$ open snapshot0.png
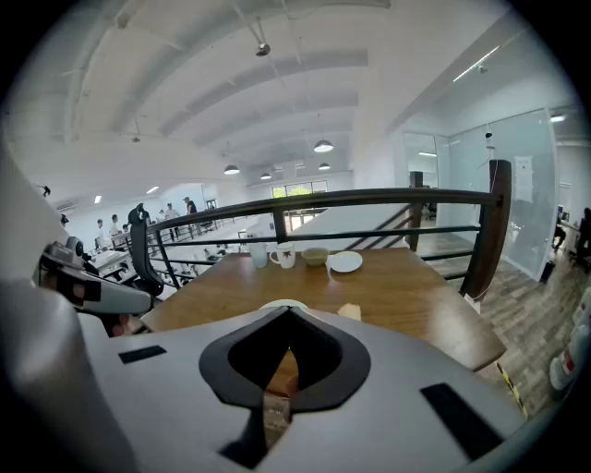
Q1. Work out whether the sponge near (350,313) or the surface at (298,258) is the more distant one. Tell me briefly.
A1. The surface at (298,258) is the farther one.

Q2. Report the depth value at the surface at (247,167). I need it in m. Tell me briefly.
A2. Maybe 4.45 m.

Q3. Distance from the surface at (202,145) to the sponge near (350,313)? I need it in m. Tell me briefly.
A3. About 4.99 m, straight-line.

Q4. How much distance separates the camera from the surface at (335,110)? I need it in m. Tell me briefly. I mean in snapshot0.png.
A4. 2.55 m from the camera.

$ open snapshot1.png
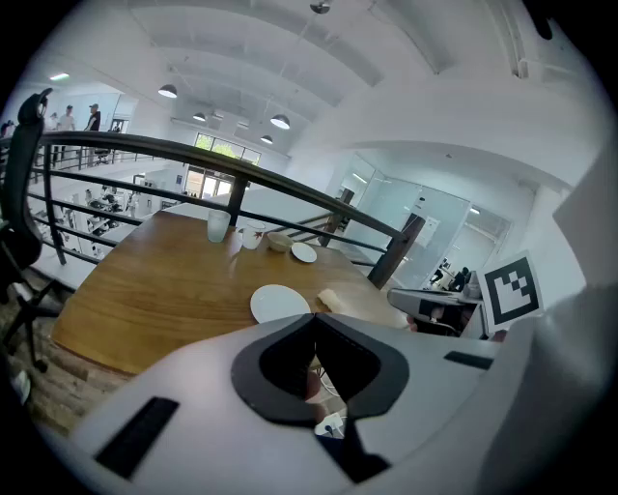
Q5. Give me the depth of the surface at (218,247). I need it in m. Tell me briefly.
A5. Estimated at 0.45 m.

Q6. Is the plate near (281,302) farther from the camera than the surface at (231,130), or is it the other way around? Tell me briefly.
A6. The more distant is the surface at (231,130).

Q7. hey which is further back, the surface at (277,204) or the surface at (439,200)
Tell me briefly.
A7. The surface at (439,200), by depth.

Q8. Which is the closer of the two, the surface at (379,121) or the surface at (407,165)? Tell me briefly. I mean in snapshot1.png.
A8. The surface at (379,121) is the nearer one.

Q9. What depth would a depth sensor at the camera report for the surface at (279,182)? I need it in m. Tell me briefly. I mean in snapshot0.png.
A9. Close to 4.70 m.

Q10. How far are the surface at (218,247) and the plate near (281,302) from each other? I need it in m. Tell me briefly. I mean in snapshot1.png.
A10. The distance is about 0.29 m.

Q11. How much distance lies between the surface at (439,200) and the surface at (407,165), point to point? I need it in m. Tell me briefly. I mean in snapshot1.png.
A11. Roughly 1.18 m.

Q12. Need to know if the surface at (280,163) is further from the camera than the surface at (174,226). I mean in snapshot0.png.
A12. Yep.

